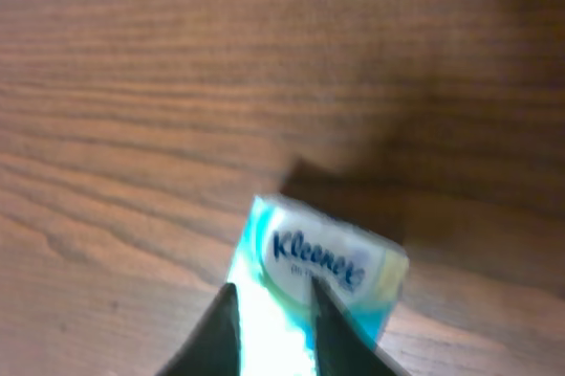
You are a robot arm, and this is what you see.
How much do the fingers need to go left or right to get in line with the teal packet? For the teal packet: 0.4 inches to the right.
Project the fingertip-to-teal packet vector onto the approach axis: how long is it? About 0.6 inches, forward only.
